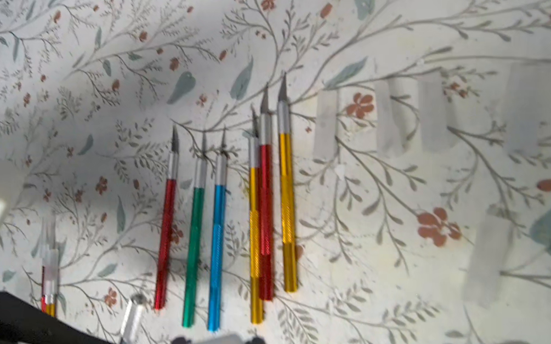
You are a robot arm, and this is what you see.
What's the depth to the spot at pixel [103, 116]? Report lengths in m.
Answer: About 0.344 m
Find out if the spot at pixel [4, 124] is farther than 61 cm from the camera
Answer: Nope
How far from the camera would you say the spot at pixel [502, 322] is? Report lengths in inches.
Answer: About 7.5 in
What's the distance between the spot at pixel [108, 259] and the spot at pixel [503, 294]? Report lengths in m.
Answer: About 0.281 m
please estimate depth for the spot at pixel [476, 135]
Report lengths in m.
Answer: About 0.204 m
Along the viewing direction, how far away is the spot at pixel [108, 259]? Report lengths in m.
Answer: About 0.314 m
